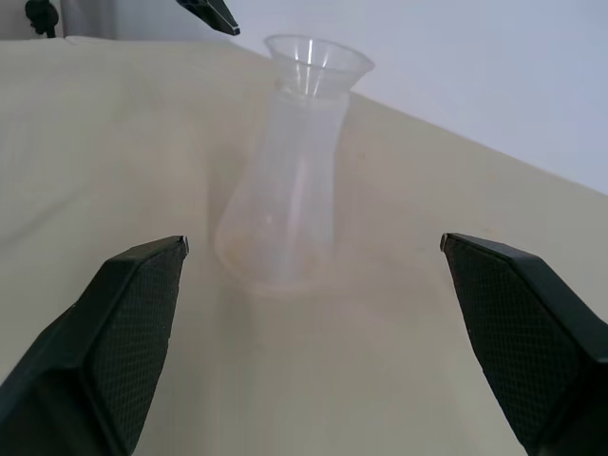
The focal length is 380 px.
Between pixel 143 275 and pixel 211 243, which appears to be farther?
pixel 211 243

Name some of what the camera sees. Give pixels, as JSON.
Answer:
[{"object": "frosted conical bottle", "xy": [286, 204]}]

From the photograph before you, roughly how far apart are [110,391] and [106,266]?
0.078 ft

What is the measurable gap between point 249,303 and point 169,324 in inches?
6.34

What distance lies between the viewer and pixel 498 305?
0.08 metres

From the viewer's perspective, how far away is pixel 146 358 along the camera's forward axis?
7.2 centimetres

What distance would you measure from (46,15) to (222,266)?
92.3 centimetres

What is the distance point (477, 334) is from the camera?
83mm

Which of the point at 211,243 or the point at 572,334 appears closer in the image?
the point at 572,334

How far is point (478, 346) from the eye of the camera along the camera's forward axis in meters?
0.08

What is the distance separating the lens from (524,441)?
2.66 inches

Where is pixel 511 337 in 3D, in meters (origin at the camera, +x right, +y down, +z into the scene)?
(0.040, 0.021, 0.071)

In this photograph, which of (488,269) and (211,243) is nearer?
(488,269)

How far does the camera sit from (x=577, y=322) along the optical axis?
60 mm

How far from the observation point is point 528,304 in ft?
0.22

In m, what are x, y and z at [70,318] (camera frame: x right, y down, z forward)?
(-0.037, 0.015, 0.061)

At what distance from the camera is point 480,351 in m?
0.08
